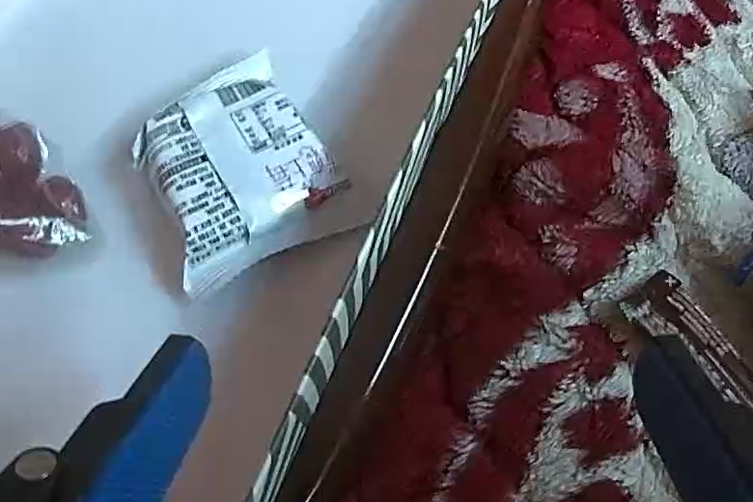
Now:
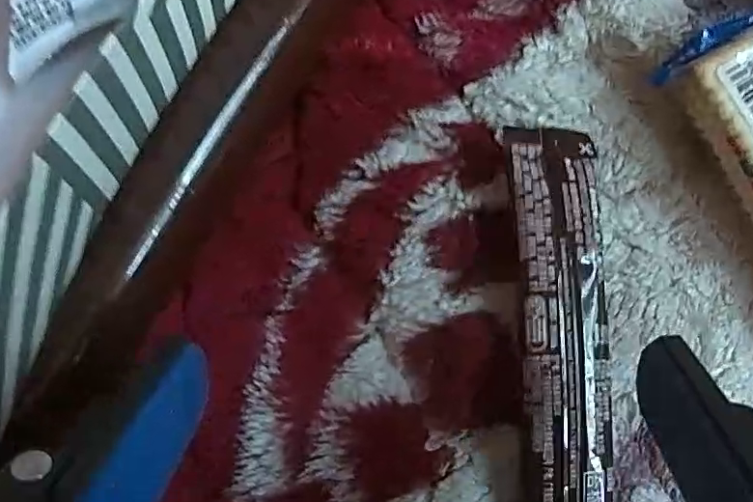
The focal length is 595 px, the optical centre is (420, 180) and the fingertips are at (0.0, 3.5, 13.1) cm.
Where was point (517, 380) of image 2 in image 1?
out of view
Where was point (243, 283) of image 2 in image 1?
[412, 467]
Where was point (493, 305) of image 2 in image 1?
[617, 473]
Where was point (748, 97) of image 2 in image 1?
out of view
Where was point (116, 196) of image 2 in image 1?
[315, 413]
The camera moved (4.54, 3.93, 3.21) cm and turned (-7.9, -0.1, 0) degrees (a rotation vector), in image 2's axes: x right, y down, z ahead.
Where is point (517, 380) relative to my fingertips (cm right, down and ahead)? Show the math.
Same point in image 1: out of view, so can't triangulate
Depth by eye ≈ 14.1 cm
Right of the camera ≈ 2.4 cm
Down from the camera ≈ 5.0 cm
Offset = (right, down, depth) - fingertips = (2.4, 5.0, 14.1) - (0.0, 3.5, 13.1) = (2.4, 1.5, 1.0) cm
Is that point where the fingertips would close? maybe
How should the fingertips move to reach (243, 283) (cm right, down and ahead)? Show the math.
Same point in image 1: (412, 467)
Lens distortion: significant, but it mostly cancels in the depth
With the camera's turn undone = (412, 467) rotated by (7.9, 0.1, 0) degrees = (413, 372)
Shift in x = 413 - 243 = 170 px
Pixels from centre = 413 - 420 = -7 px
Depth = (focal length · move right - pixels from centre · move ahead) / shift = (595 · 4.54 - (-7) · 3.21) / 170 = (2701.3 - (-22.47)) / 170 = 2723.77 / 170 = 16.0 cm
Right of the camera ≈ -5.0 cm
Down from the camera ≈ 2.9 cm
Offset = (right, down, depth) - fingertips = (-5.0, 2.9, 16.0) - (0.0, 3.5, 13.1) = (-5.0, -0.6, 2.9) cm
Is that point where the fingertips would close? no
